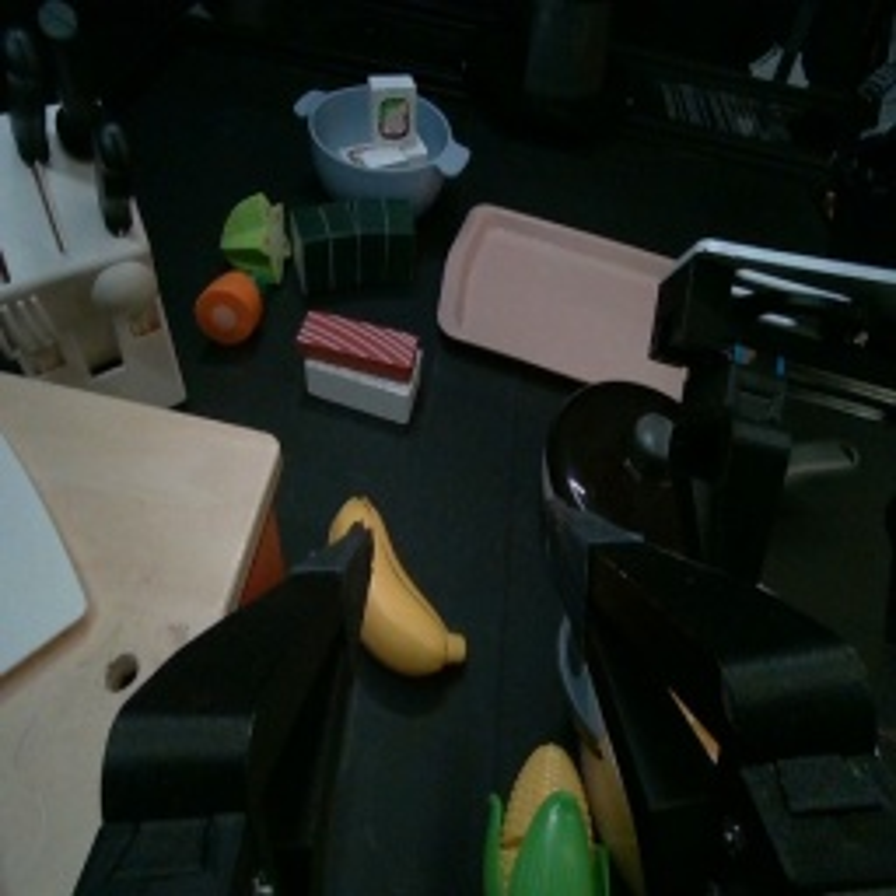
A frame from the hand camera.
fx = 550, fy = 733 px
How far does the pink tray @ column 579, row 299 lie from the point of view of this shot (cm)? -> 47.4cm.
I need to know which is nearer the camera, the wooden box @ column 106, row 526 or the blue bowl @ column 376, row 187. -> The wooden box.
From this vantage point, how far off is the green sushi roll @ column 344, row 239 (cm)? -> 41.2cm.
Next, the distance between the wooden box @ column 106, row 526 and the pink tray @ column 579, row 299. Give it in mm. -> 388mm.
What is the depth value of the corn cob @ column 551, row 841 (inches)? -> 7.6in.
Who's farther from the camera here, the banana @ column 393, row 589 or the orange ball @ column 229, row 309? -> The orange ball.
